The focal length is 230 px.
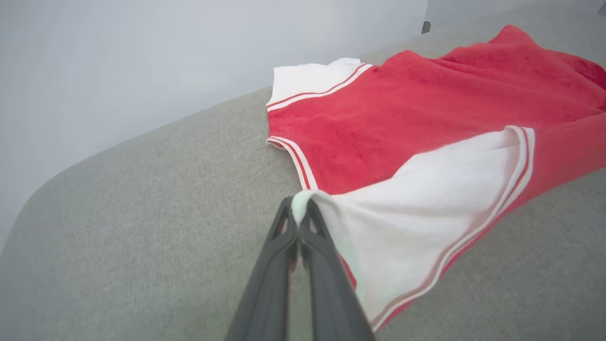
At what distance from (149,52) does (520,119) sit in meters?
0.607

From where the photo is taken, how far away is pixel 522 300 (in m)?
0.165

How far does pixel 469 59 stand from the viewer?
29.7 cm

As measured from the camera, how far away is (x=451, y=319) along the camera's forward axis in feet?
0.544

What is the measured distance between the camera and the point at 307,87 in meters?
0.321

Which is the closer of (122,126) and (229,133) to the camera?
(229,133)

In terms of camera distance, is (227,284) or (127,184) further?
(127,184)

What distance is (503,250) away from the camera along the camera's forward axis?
183mm

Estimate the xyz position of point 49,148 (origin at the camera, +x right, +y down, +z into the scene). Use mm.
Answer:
(-593, -74, 505)

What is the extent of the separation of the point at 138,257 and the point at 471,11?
3.307 feet

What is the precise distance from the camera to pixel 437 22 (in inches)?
26.40

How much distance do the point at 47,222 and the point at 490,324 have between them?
0.503 metres

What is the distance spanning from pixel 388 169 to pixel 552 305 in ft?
0.525

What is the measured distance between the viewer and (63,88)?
0.434 meters

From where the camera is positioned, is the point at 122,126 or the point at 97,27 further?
the point at 122,126

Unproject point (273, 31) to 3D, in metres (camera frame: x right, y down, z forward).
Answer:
(-0.069, -0.327, 0.503)

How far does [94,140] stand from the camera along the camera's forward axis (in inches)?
20.93

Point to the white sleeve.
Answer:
[425,203]
